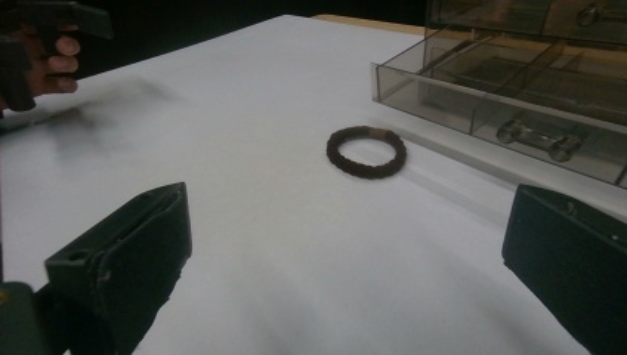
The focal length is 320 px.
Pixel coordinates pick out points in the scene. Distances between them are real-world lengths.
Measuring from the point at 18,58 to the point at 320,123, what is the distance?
0.781 feet

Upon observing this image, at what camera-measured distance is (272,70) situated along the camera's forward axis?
0.419m

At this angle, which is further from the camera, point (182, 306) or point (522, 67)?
point (522, 67)

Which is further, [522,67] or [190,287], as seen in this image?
[522,67]

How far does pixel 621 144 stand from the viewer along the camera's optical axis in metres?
0.139

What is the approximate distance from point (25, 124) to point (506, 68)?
494 millimetres

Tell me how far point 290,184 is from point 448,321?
132 mm

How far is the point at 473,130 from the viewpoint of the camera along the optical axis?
19.2cm

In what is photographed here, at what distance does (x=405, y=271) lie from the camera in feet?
0.545

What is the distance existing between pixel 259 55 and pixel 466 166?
356mm

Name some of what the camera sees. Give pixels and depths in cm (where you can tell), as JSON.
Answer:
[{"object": "open drawer", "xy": [516, 104], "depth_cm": 16.3}, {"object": "ring", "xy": [365, 151]}]

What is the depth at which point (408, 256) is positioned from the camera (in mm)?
173

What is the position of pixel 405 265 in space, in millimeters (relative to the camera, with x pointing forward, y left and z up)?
(169, -49, -46)

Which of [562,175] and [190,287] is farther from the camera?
[562,175]

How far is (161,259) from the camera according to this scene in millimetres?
73

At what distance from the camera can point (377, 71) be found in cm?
22.6

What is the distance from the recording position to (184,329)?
0.157m

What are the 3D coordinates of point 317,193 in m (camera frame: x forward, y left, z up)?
(0.221, -0.003, -0.011)
